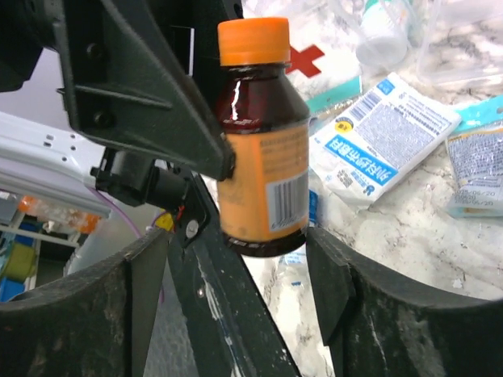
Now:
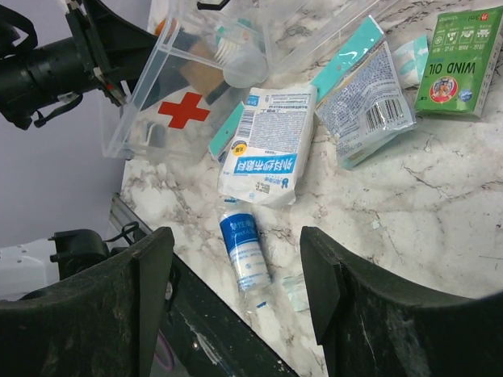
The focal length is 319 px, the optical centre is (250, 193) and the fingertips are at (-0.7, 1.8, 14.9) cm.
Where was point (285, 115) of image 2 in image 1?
[411, 125]
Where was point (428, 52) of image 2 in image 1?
out of view
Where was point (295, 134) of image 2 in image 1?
[408, 151]
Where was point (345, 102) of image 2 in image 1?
[492, 152]
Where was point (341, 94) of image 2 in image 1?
[494, 141]
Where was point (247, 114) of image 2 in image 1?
[372, 97]
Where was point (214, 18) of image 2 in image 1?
out of view
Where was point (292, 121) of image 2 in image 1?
[414, 137]
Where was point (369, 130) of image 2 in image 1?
out of view
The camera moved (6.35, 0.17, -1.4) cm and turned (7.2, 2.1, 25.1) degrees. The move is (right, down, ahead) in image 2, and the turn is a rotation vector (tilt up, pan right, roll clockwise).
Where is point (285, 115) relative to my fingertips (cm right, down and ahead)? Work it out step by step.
In image 1: (411, 125)
Lens distortion: small
With the camera's turn undone = (411, 125) rotated by (-7.2, -2.1, -25.1) degrees = (359, 109)
Parallax in x = 359 - 285 = 74 px
Pixels from centre = 359 - 250 = 109 px
Depth = (focal length · move right - pixels from centre · move ahead) / parallax = (319 · 6.35 - 109 · (-1.4)) / 74 = (2025.65 - (-152.6)) / 74 = 2178.25 / 74 = 29.4 cm
Right of the camera = (x - centre x) · depth / focal length = (285 - 250) · 29.4 / 319 = 3.2 cm
Down from the camera = (y - centre y) · depth / focal length = (115 - 193) · 29.4 / 319 = -7.2 cm
From the fingertips = (right, down, depth) - fingertips = (3.2, -7.2, 29.4) - (-0.7, 1.8, 14.9) = (3.9, -9.0, 14.5) cm
Between the fingers? no
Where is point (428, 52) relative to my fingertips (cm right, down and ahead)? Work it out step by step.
In image 1: out of view, so can't triangulate
Depth ≈ 20.4 cm
Right of the camera ≈ 11.5 cm
Down from the camera ≈ -9.2 cm
From the fingertips = (right, down, depth) - fingertips = (11.5, -9.2, 20.4) - (-0.7, 1.8, 14.9) = (12.2, -11.0, 5.5) cm
Between the fingers? no
